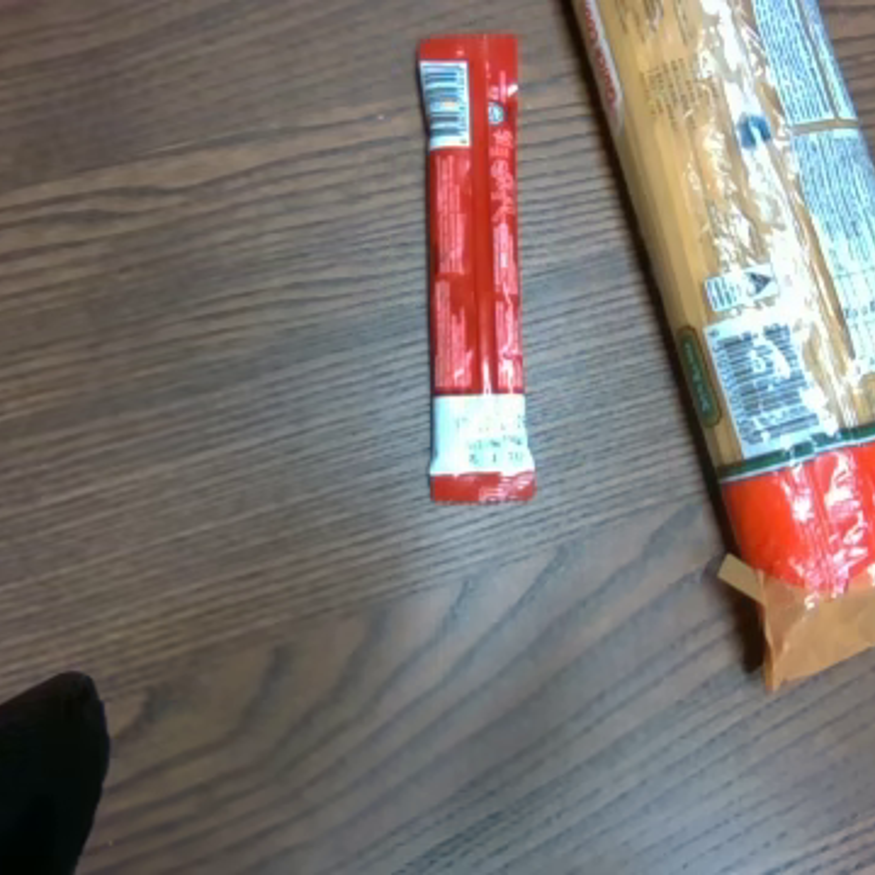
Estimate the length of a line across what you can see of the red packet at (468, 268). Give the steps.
Physical span ≈ 2.8 cm
Edges: (432, 270), (519, 267)
Span in pixels = sqrt((519 - 432)^2 + (270 - 267)^2) = 87 px
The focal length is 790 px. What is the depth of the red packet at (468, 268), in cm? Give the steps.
Distance = focal length * physical span / span in pixels = 790 * 2.8 / 87 = 25.4 cm
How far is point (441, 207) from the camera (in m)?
0.257
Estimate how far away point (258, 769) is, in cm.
23.6
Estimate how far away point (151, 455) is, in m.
0.242
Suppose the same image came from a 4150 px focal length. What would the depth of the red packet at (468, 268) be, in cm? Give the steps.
Distance = focal length * physical span / span in pixels = 4150 * 2.8 / 87 = 133.6 cm
